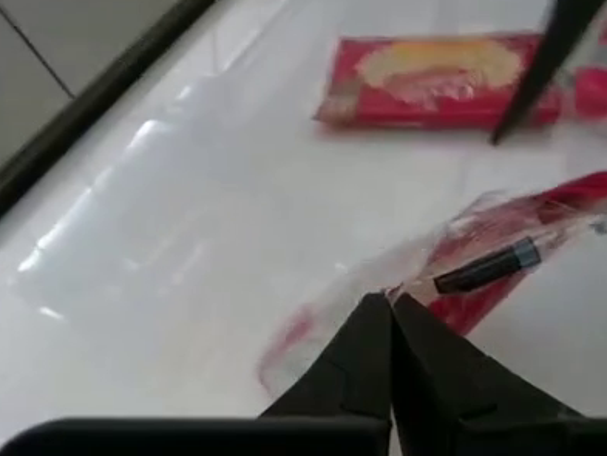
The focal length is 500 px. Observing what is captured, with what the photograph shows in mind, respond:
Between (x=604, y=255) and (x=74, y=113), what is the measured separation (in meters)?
0.386

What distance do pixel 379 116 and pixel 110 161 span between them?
0.201m

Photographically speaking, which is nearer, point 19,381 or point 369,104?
point 19,381

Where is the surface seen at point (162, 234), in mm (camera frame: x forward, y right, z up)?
(323, -88, -4)

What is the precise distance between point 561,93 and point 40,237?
14.10 inches

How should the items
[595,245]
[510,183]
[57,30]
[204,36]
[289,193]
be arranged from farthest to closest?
[57,30] > [204,36] > [289,193] > [510,183] > [595,245]

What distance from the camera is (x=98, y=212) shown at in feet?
1.142

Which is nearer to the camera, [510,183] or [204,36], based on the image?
[510,183]

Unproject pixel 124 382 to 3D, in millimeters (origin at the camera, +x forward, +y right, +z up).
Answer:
(262, -91, -79)

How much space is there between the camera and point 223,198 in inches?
13.08

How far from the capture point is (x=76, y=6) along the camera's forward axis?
9.410 ft

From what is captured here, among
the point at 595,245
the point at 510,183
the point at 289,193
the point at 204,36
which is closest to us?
the point at 595,245

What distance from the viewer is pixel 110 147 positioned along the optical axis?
39.3 centimetres

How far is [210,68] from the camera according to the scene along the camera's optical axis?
0.435 metres

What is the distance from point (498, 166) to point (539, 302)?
97 millimetres

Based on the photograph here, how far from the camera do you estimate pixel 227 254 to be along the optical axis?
30.1 centimetres

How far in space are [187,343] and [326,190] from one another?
4.87 inches

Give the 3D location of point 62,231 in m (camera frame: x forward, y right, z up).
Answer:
(0.344, -0.160, -0.002)

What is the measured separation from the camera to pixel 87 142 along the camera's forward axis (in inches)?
15.83

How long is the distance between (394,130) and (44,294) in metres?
0.245

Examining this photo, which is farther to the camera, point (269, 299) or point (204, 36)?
point (204, 36)

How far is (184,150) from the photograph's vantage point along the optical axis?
1.222ft

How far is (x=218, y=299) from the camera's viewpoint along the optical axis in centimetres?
28.2
